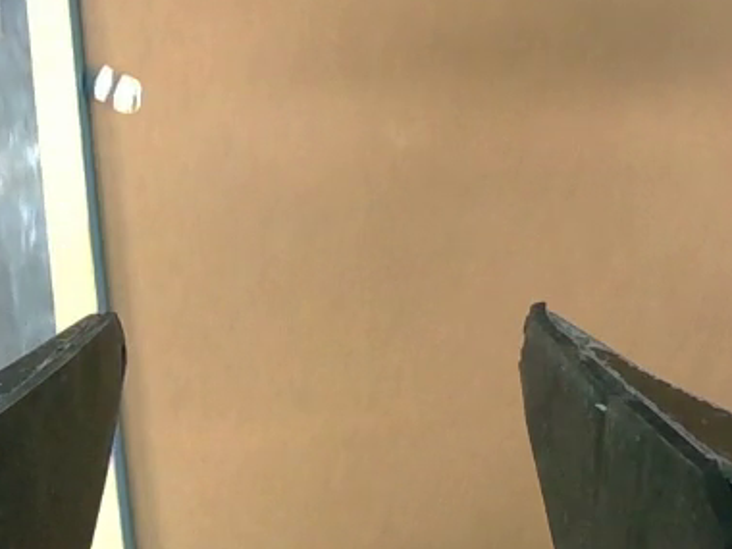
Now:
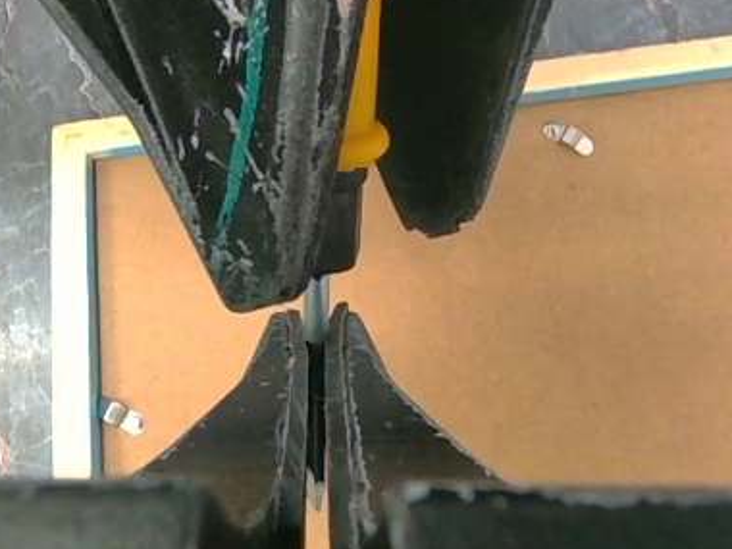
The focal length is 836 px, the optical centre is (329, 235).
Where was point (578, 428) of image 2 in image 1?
[564, 145]
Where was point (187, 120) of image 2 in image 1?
moved
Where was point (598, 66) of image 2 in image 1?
out of view
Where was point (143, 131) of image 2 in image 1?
moved
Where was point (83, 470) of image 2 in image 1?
[9, 216]
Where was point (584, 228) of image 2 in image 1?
out of view
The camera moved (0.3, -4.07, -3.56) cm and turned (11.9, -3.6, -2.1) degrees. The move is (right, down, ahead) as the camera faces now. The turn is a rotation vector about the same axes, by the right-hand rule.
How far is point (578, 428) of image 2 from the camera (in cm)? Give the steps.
In image 1: (564, 145)
Lens distortion: small
With the camera's turn undone = (564, 145) rotated by (-11.9, 3.6, 2.1) degrees = (622, 329)
Parallax in y = 329 - 428 = -99 px
Pixels from centre = 329 - 235 = 94 px
Depth = (focal length * move down - pixels from centre * move ahead) / parallax = (836 * (-4.07) - 94 * (-3.56)) / (-99) = (-3402.52 - (-334.64)) / (-99) = -3067.88 / (-99) = 31.0 cm
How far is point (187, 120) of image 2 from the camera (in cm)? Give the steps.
In image 1: it moved, so can't triangulate
Depth ≈ 10.2 cm
